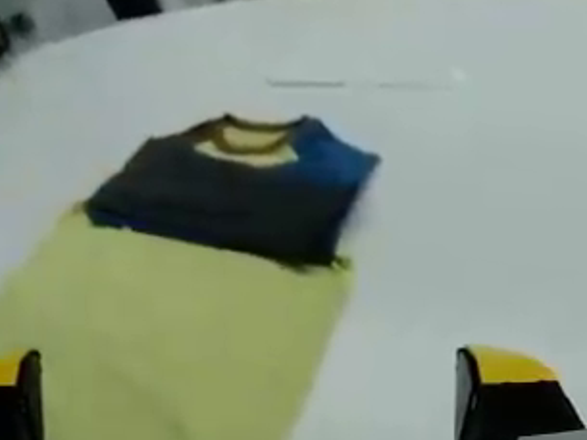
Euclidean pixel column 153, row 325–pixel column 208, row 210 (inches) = 5.5
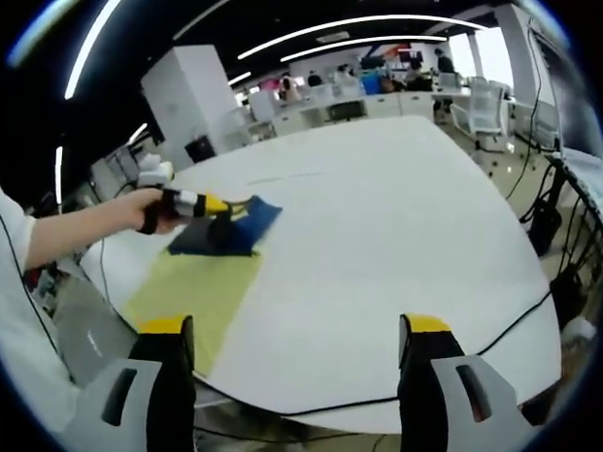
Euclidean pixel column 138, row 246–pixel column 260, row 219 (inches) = 23.1
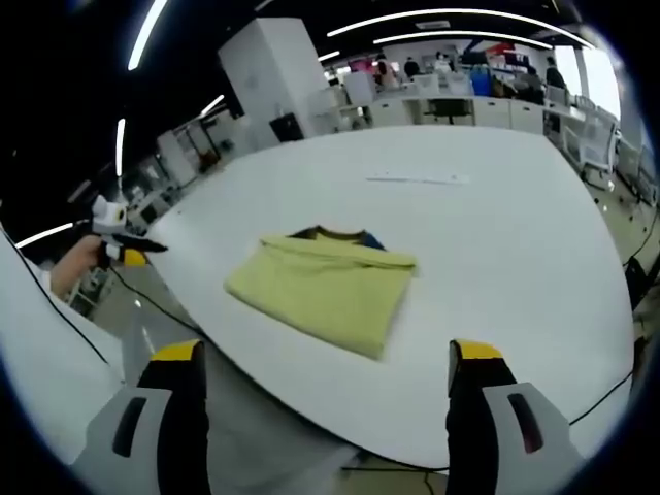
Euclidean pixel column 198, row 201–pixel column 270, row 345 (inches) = 49.0
